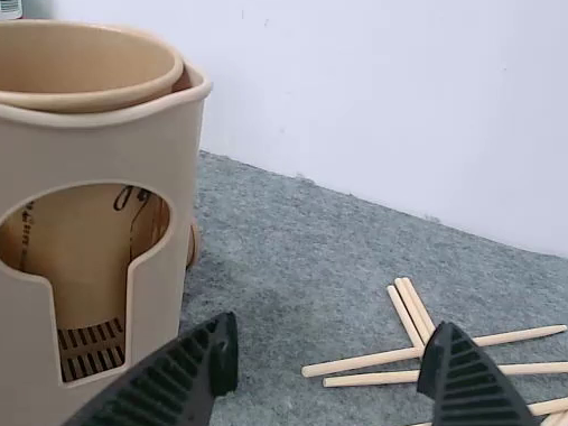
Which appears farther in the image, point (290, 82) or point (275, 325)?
point (290, 82)

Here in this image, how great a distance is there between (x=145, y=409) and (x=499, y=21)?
38.7cm

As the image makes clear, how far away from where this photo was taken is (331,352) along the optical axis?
0.293 meters

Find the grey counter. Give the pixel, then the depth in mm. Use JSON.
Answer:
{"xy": [297, 283], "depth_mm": 343}

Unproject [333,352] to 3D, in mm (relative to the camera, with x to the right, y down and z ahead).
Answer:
(28, 81, 293)

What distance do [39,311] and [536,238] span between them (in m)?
0.414

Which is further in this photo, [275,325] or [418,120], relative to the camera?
[418,120]

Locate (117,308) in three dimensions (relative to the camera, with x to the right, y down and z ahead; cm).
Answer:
(-6.0, 3.5, 18.1)

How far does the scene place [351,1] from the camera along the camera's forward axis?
1.337 ft

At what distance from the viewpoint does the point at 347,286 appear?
0.351 metres

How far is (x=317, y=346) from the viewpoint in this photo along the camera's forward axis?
0.294 meters

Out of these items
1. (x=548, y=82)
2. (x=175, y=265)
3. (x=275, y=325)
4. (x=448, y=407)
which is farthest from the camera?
(x=548, y=82)

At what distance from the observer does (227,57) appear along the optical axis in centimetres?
45.9

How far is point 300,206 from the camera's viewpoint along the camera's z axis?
43.1cm

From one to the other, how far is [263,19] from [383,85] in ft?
0.380

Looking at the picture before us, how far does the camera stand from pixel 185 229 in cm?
17.6

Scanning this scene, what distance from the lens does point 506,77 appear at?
400 mm

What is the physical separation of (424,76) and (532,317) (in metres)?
0.200
